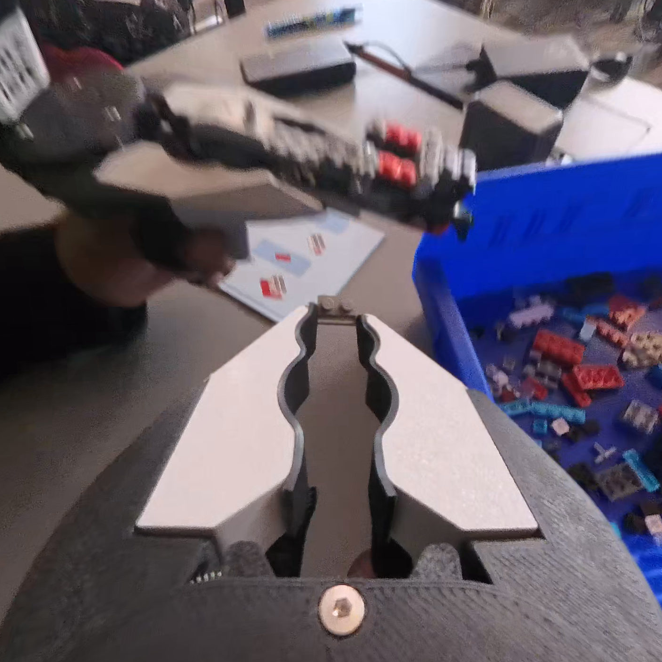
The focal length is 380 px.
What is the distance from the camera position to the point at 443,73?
18.45 inches

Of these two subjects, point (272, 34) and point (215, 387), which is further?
point (272, 34)

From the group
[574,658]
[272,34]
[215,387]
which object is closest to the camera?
[574,658]

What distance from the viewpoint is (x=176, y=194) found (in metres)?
0.163

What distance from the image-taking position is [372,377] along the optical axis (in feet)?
0.344

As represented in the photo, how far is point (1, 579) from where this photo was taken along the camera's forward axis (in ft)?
0.745

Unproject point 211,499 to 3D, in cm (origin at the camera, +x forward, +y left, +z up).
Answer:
(6.7, 2.1, -3.0)

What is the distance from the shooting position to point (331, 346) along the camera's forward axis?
29.2 cm

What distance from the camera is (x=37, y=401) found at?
0.938ft

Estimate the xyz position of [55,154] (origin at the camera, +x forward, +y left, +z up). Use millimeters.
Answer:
(181, 124, 79)

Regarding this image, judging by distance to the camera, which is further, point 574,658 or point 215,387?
point 215,387

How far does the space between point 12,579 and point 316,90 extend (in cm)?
52.3

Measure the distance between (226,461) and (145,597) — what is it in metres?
0.025

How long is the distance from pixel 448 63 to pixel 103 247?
0.466 meters

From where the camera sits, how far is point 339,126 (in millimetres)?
429

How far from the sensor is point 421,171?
0.153 m

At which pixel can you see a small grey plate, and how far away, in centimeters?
[335,306], 15.2 centimeters

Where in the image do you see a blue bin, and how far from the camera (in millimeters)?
[444, 288], 251 millimeters

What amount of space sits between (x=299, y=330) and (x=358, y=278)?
0.695 ft
